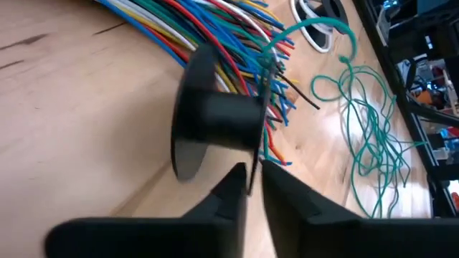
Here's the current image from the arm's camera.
need to line up on the small black spool at <219, 117>, how much each way
0.6 inches to the left, 1.0 inches up
